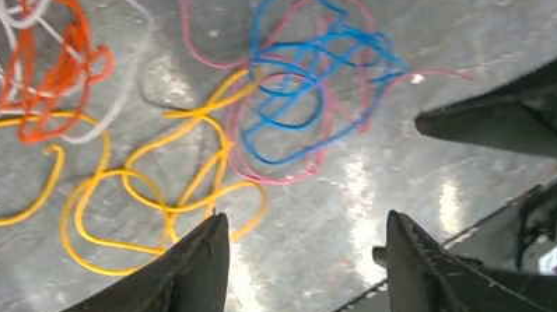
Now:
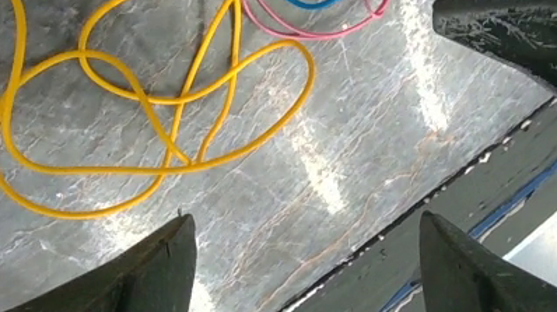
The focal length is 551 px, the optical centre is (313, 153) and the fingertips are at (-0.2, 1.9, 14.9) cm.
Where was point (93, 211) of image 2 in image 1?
[110, 270]
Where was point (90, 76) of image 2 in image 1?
[125, 186]
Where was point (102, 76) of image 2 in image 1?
[133, 187]
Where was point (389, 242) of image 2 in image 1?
out of view
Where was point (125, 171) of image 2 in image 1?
[133, 247]
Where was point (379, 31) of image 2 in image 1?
[312, 183]
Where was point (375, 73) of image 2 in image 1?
[306, 211]
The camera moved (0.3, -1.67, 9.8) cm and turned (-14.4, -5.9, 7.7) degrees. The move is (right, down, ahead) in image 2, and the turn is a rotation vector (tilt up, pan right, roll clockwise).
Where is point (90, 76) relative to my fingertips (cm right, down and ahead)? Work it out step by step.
Same point in image 1: (125, 186)
Lens distortion: small
Without the rotation = (125, 186) rotated by (14.4, 5.9, -7.7) degrees = (181, 69)
Disparity in x = 181 − 90 = 91 px
Pixels from centre = 181 − 313 = -132 px
Depth = (focal length × move right − pixels from centre × move ahead) / disparity = (551 × 0.3 − (-132) × 9.8) / 91 = (165.3 − (-1293.6)) / 91 = 1458.9 / 91 = 16.0 cm
Right of the camera = (x − centre x) × depth / focal length = (90 − 313) × 16.0 / 551 = -6.5 cm
Down from the camera = (y − centre y) × depth / focal length = (76 − 153) × 16.0 / 551 = -2.2 cm
Offset = (right, down, depth) − fingertips = (-6.5, -2.2, 16.0) − (-0.2, 1.9, 14.9) = (-6.3, -4.1, 1.1) cm
Between the fingers? no
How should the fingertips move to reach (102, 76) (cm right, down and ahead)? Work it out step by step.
Same point in image 1: (133, 187)
Lens distortion: small
Without the rotation = (133, 187) rotated by (14.4, 5.9, -7.7) degrees = (189, 68)
Disparity in x = 189 − 102 = 87 px
Pixels from centre = 189 − 313 = -124 px
Depth = (focal length × move right − pixels from centre × move ahead) / disparity = (551 × 0.3 − (-124) × 9.8) / 87 = (165.3 − (-1215.2)) / 87 = 1380.5 / 87 = 15.9 cm
Right of the camera = (x − centre x) × depth / focal length = (102 − 313) × 15.9 / 551 = -6.1 cm
Down from the camera = (y − centre y) × depth / focal length = (76 − 153) × 15.9 / 551 = -2.2 cm
Offset = (right, down, depth) − fingertips = (-6.1, -2.2, 15.9) − (-0.2, 1.9, 14.9) = (-5.9, -4.1, 1.0) cm
Between the fingers? no
